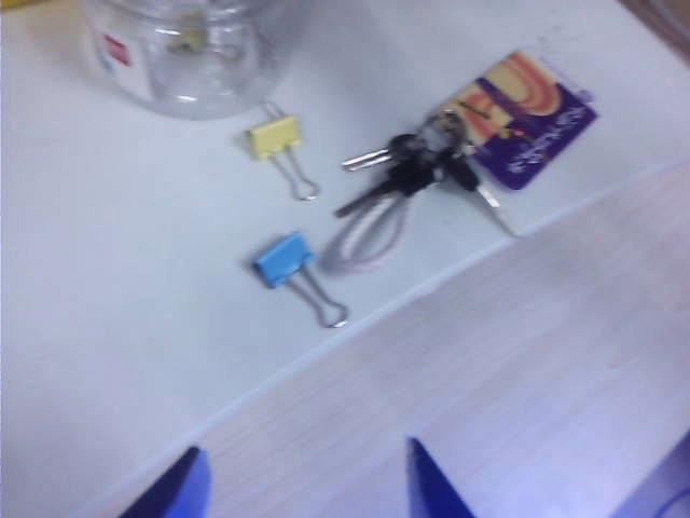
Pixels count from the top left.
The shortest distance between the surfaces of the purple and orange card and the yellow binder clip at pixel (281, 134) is 3.6 inches.
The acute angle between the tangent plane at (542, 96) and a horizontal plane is 1°.
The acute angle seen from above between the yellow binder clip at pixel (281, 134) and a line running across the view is 65°.
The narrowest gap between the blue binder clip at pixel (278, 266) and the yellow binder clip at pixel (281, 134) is 1.2 inches.
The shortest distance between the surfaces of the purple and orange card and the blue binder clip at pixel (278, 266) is 4.5 inches.
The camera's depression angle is 63°.
